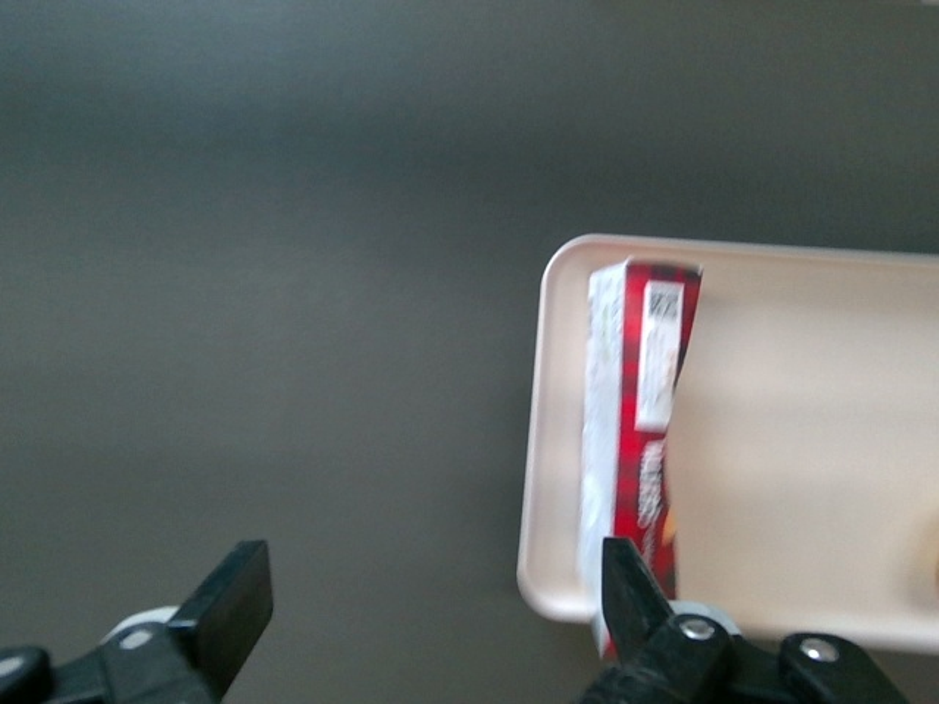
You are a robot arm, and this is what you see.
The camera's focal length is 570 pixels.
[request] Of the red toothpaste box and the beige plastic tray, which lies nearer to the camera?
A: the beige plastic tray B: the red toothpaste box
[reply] B
